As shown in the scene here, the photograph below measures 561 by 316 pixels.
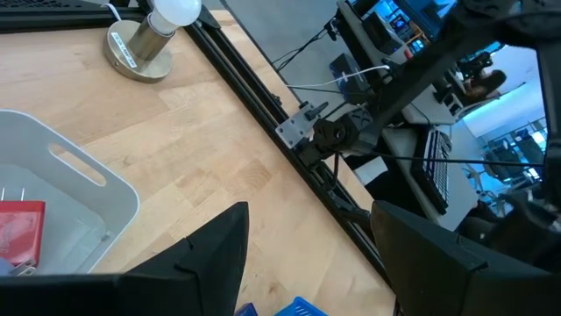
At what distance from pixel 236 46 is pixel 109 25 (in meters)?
0.270

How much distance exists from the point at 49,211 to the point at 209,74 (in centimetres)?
35.2

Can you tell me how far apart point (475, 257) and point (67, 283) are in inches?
2.96

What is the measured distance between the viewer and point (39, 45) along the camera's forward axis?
0.352 m

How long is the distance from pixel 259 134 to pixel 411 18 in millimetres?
630

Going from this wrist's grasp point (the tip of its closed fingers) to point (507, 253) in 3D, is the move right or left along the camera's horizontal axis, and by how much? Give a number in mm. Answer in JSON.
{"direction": "right", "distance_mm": 245}

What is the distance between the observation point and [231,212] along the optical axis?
94mm

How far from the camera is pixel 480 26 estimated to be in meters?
0.368

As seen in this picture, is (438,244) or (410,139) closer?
(438,244)

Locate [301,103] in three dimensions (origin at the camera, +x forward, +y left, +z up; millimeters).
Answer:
(722, -49, 147)

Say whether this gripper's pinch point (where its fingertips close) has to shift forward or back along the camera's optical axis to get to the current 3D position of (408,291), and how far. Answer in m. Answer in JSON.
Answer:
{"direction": "back", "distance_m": 0.029}

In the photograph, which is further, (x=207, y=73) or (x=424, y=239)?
(x=207, y=73)

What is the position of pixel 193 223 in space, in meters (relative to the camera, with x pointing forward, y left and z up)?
(0.379, 0.120, -0.083)

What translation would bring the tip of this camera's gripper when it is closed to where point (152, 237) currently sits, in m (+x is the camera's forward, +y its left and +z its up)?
(0.229, 0.167, -0.072)

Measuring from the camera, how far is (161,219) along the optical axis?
355mm

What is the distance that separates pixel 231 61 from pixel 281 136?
0.194m

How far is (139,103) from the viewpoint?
0.410 meters

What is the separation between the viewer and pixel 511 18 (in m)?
0.345

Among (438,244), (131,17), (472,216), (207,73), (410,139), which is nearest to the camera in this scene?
(438,244)

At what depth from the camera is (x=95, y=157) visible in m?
0.337

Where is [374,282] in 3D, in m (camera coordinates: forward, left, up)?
(0.581, -0.190, -0.249)

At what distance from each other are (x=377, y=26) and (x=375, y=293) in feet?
2.509

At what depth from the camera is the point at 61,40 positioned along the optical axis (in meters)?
0.374

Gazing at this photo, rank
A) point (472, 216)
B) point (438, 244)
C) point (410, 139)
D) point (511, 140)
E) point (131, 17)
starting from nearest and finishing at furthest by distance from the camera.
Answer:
point (438, 244), point (131, 17), point (410, 139), point (472, 216), point (511, 140)

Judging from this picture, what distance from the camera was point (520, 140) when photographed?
13.855 feet

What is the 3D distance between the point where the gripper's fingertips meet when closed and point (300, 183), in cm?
46.1

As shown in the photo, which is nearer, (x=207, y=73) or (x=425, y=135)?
(x=207, y=73)
